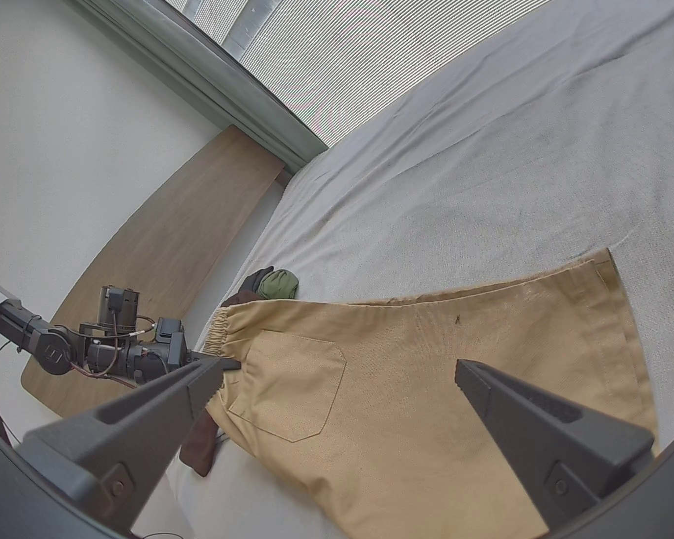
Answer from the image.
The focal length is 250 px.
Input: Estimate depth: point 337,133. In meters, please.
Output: Maybe 1.25 meters.
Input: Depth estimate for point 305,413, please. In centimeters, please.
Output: Point 305,413 sits about 28 centimeters away.
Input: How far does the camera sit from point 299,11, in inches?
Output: Looks like 30 inches.
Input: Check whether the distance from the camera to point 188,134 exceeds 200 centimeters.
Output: No
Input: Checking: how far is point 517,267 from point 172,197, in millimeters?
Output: Around 1165 millimeters, point to point.
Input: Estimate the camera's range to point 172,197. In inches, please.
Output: The camera is 37 inches from point 172,197.
